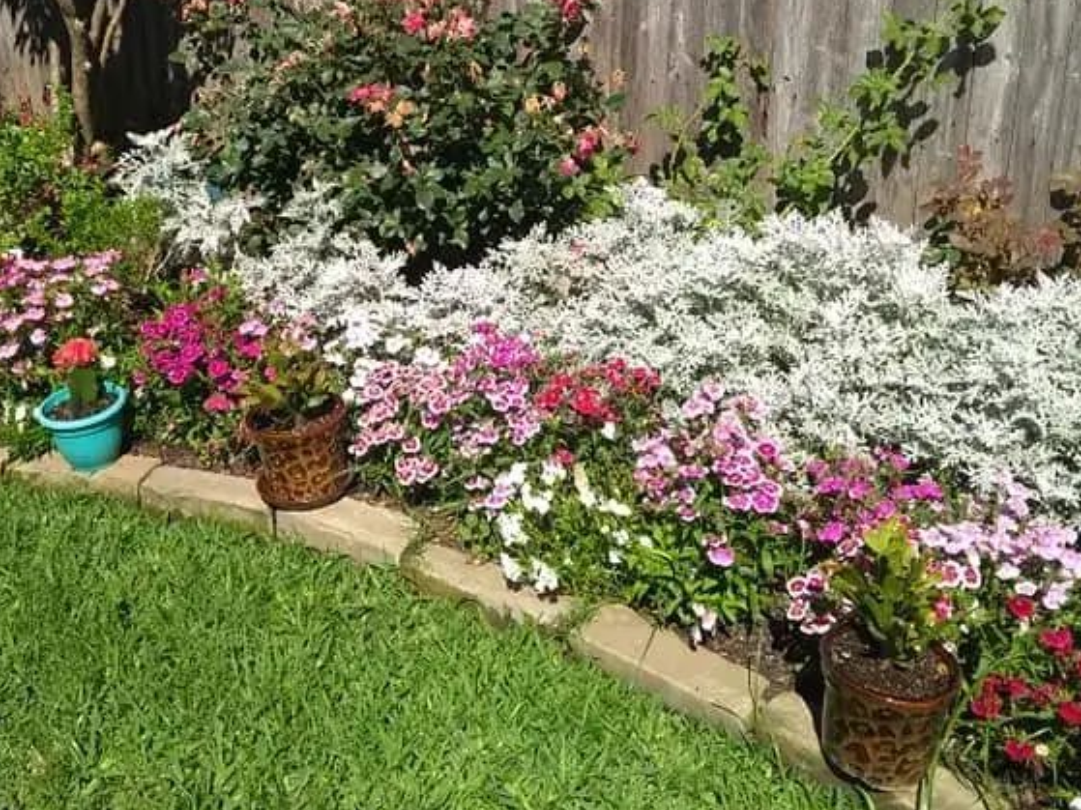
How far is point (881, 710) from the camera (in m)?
2.262
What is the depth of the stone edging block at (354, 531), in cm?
313.3
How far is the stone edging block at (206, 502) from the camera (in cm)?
332.6
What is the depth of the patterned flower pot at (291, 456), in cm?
318.6
